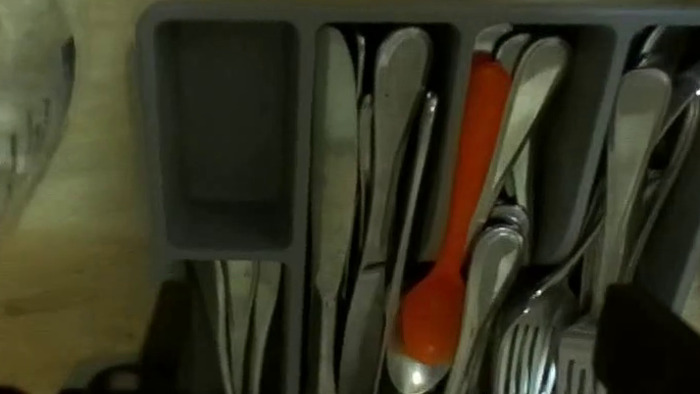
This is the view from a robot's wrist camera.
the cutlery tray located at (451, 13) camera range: 0.302 m
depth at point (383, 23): 0.310 m
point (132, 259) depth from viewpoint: 0.395 m
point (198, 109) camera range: 0.356 m
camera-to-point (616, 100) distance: 0.336 m
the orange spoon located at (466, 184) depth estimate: 0.356 m
